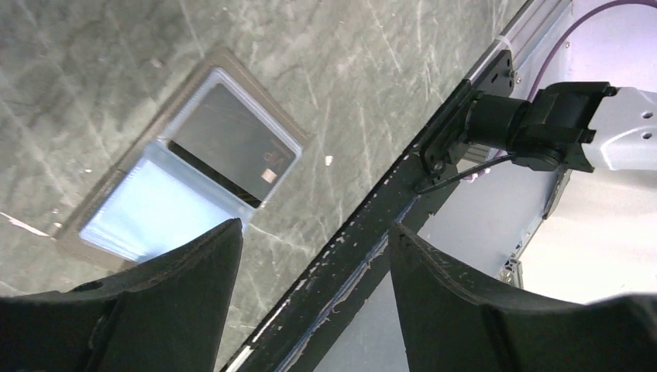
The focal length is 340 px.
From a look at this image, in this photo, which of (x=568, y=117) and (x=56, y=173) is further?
(x=568, y=117)

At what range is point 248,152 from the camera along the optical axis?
243 mm

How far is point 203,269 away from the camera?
104 mm

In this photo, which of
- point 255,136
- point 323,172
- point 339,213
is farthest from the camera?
point 339,213

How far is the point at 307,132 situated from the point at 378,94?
0.087m

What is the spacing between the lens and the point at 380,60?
312 millimetres

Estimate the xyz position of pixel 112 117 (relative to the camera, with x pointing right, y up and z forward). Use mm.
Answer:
(-126, 41, 194)

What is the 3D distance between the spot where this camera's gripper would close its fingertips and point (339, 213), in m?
0.198

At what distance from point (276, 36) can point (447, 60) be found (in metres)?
0.222

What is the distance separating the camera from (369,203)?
0.370m

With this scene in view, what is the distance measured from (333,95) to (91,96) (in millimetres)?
176

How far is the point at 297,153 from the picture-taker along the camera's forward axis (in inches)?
10.63

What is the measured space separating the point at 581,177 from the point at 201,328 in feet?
3.830

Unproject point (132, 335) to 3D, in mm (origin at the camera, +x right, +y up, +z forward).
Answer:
(-39, -30, 67)

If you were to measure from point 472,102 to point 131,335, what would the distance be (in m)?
0.428

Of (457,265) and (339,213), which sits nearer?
(457,265)

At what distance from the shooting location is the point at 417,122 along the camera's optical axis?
37.8 centimetres

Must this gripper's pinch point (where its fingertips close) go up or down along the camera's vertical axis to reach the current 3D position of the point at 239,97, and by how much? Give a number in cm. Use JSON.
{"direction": "up", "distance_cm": 7.8}

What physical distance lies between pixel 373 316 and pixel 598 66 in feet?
1.875

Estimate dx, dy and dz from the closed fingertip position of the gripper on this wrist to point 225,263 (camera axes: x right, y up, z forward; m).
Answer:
(-0.033, -0.011, -0.023)

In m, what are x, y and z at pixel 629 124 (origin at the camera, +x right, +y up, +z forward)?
(0.261, 0.055, 0.286)

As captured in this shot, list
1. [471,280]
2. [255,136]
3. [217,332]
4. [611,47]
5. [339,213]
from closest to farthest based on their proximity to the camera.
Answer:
[471,280] → [217,332] → [255,136] → [339,213] → [611,47]

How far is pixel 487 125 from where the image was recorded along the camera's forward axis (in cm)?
39.5

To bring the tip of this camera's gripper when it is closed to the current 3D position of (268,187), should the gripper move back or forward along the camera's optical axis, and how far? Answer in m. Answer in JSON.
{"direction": "forward", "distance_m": 0.115}

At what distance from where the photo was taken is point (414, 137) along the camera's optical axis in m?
0.383

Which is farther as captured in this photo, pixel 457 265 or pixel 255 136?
pixel 255 136

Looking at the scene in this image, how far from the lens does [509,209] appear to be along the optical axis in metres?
0.649
